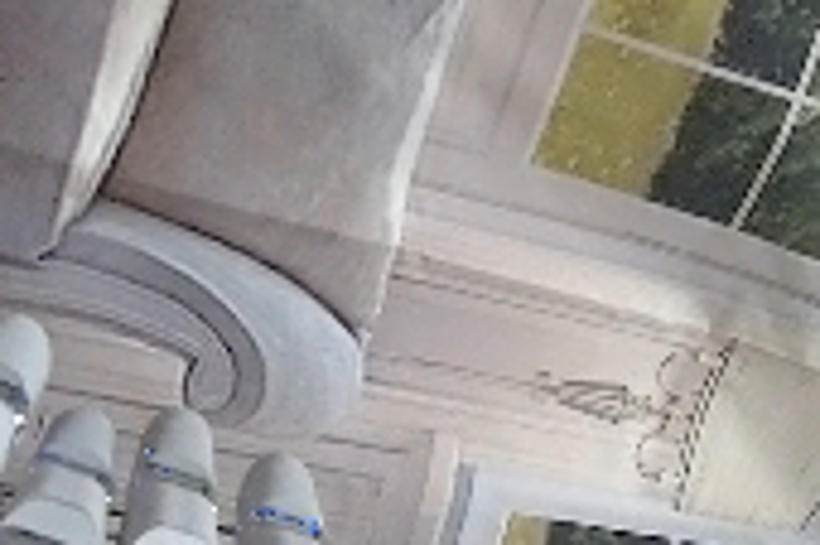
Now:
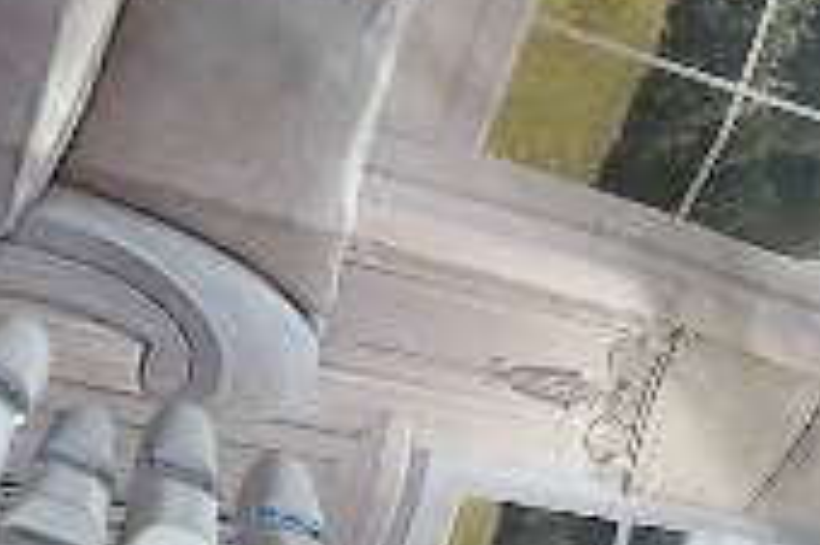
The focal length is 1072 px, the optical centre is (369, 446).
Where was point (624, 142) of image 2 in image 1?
[678, 152]
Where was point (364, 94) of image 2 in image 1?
[411, 105]
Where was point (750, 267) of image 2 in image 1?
[806, 279]
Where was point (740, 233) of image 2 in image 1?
[795, 244]
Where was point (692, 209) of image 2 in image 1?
[745, 220]
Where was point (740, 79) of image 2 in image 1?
[798, 87]
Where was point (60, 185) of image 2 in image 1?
[105, 200]
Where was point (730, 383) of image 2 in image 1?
[785, 398]
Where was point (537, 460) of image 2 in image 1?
[587, 477]
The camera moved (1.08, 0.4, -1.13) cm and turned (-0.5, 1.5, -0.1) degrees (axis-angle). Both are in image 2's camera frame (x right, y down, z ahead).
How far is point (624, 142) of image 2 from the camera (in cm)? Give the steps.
Match in image 1: (678, 152)
Lens distortion: small, but non-square pixels can throw off triangulation
Depth ≈ 63.9 cm
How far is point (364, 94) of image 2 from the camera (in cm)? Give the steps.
Match in image 1: (411, 105)
Lens distortion: small, but non-square pixels can throw off triangulation
Depth ≈ 61.7 cm
